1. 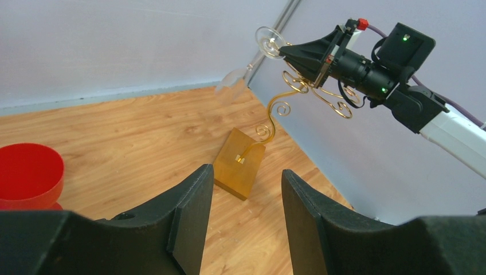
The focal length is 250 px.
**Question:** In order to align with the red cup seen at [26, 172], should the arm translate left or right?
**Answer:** left

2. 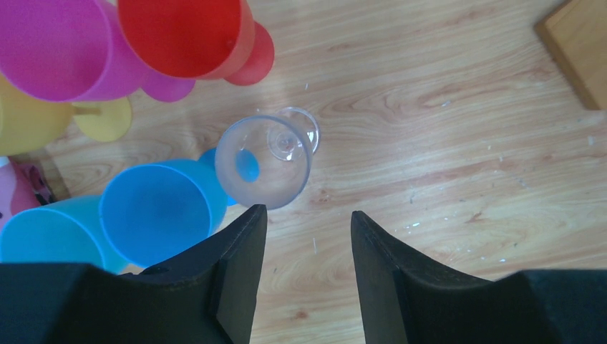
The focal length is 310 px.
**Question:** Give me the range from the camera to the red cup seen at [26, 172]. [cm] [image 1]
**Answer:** 34

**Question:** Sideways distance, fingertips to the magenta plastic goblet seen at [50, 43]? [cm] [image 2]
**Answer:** left by 19

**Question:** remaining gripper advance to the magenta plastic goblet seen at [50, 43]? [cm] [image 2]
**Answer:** 13

